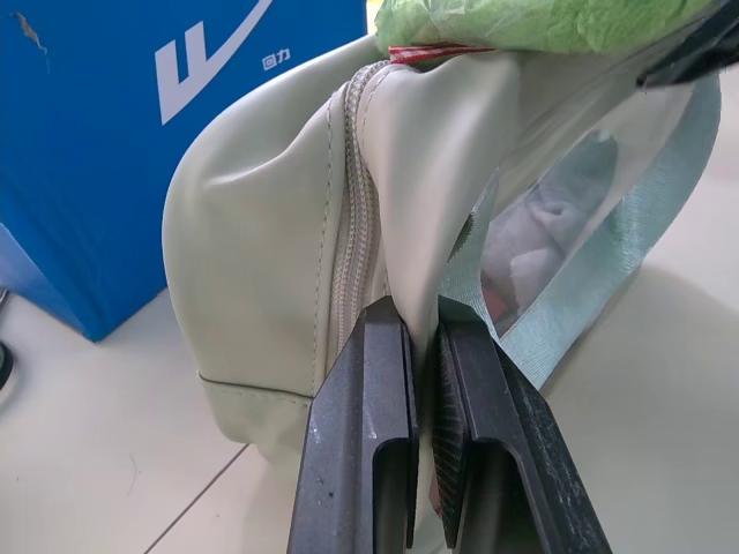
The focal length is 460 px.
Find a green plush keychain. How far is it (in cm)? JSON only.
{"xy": [547, 25], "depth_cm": 8.1}
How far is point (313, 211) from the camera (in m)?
0.11
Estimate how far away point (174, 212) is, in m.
0.12
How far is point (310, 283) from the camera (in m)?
0.12
